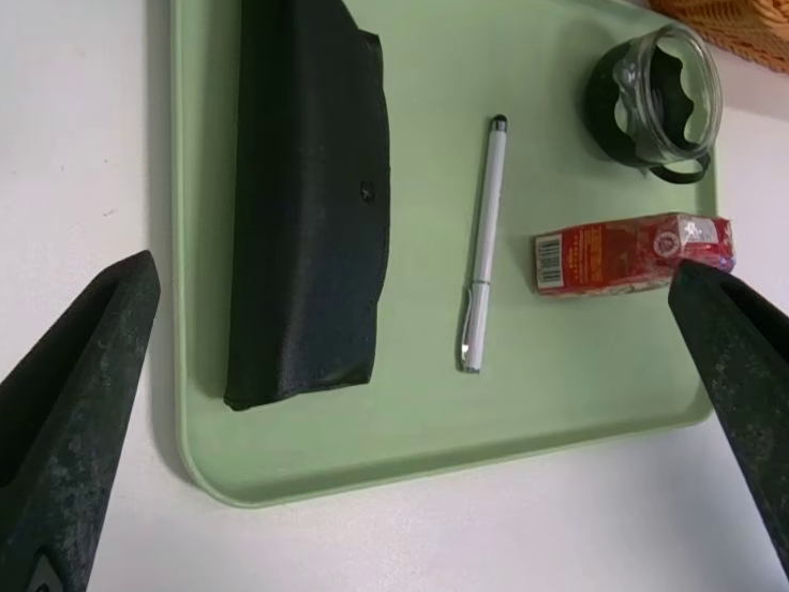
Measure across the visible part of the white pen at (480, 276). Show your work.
True size ≈ 13.7 cm
Edges: (468, 372), (502, 116)
Size in the image = √((502 − 468)² + (372 − 116)²) = 258 px
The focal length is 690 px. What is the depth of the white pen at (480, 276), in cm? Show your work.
Depth = focal length × true size / size in the image = 690 × 13.7 / 258 = 36.6 cm
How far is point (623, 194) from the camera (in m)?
0.435
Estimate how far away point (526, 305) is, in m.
0.383
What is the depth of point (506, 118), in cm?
38.1
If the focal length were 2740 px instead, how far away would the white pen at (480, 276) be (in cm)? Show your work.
Depth = focal length × true size / size in the image = 2740 × 13.7 / 258 = 145.5 cm
